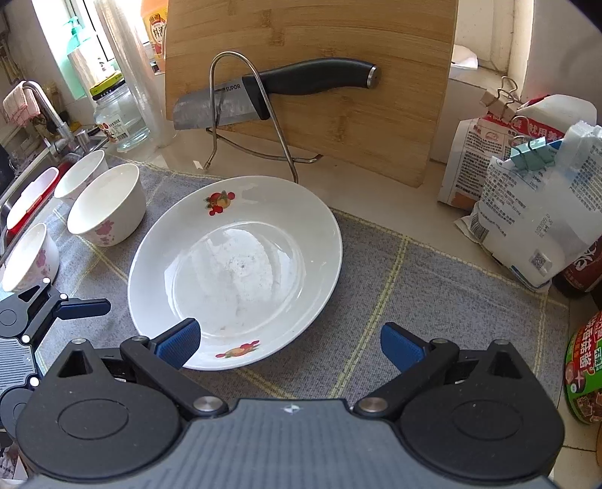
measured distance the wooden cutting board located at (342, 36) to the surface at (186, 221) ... 218 mm
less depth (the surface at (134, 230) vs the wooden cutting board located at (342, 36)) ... the wooden cutting board located at (342, 36)
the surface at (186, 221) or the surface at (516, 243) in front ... the surface at (516, 243)
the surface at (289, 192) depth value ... 244 mm
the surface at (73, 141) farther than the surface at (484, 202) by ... 378 mm
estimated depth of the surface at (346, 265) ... 225 mm
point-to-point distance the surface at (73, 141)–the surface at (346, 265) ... 818 mm
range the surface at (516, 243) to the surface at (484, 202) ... 43 mm
